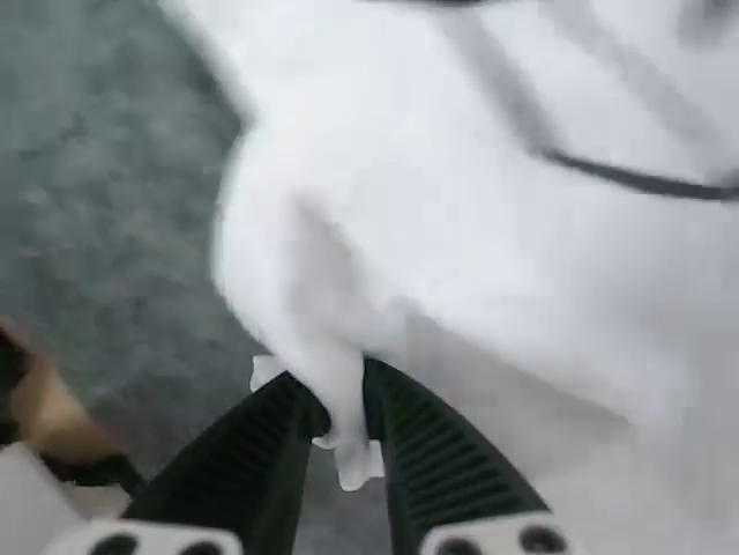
<question>camera to the white shirt located at (497, 266) distance pls</question>
<answer>The depth of the white shirt located at (497, 266) is 0.12 metres.</answer>
<question>From the camera, how far is the spot at pixel (288, 446)?</question>
<answer>Looking through the camera, the spot at pixel (288, 446) is about 0.10 metres away.</answer>
<question>Compute the depth of the spot at pixel (501, 241) in camera coordinates.</question>
<answer>The depth of the spot at pixel (501, 241) is 0.12 metres.</answer>
